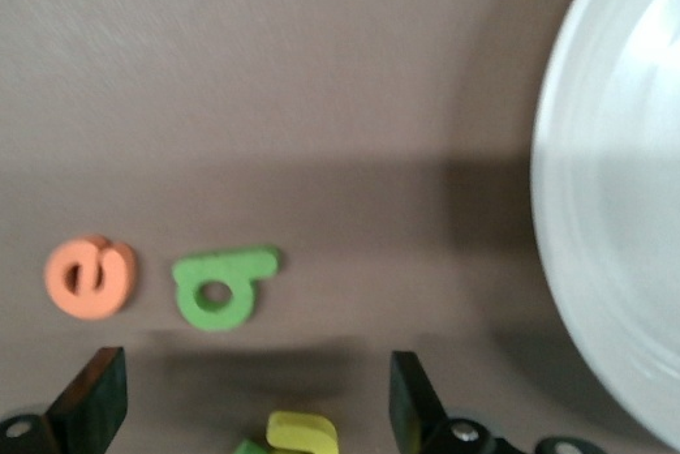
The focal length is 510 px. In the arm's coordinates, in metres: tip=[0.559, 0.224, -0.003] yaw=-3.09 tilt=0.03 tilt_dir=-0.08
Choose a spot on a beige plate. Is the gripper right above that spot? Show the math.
Beige plate: at (637, 196)
Going straight down, the gripper lands at: (262, 363)
Error right in the image ≈ 0.116 m
Error up in the image ≈ 0.055 m
Image right, in the arm's axes = (cos(yaw), sin(yaw)) = (cos(-3.09), sin(-3.09)) = (-0.999, -0.052)
Image up, in the arm's axes = (-sin(yaw), cos(yaw)) = (0.052, -0.999)
Move = error right × image right + error up × image up = 0.116 × (-0.999, -0.052) + 0.055 × (0.052, -0.999) = (-0.113, -0.061) m
Goal = tip + move = (0.559, 0.224) + (-0.113, -0.061) = (0.446, 0.163) m
Distance to move = √((-0.113)² + (-0.061)²) = 0.128 m
Lined up (within 0.02 m)? 0.128 ≥ 0.02, so no
